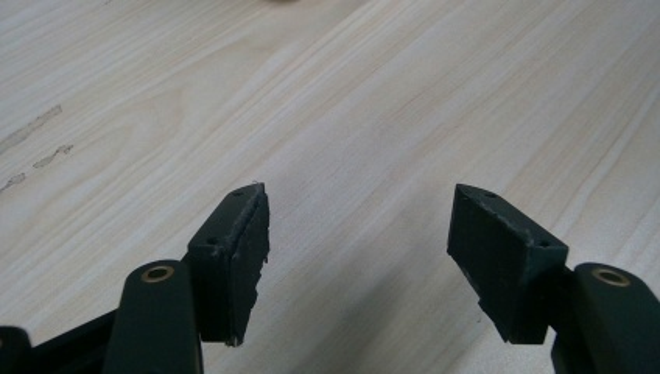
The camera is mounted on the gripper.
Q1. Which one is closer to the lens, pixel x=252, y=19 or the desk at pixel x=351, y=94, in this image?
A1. the desk at pixel x=351, y=94

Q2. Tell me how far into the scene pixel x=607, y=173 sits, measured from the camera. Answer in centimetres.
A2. Close to 14.2 centimetres.

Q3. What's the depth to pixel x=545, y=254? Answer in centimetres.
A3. 6.8 centimetres, roughly.

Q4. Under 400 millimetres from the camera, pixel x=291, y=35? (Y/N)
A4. Y

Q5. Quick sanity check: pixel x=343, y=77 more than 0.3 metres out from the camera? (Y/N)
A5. N

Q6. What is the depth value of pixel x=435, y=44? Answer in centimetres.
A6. Roughly 17.7 centimetres from the viewpoint.

